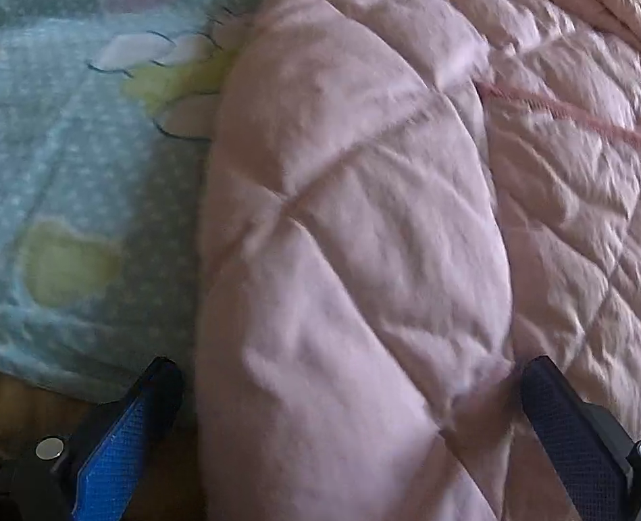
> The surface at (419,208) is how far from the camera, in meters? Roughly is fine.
Around 0.11 m.
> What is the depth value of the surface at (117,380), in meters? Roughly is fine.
Close to 0.10 m.
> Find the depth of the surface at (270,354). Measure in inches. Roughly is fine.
Looks like 3 in.
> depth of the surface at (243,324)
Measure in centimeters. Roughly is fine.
9 cm from the camera.
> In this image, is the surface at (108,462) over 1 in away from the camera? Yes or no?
yes
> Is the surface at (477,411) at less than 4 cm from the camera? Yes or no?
no
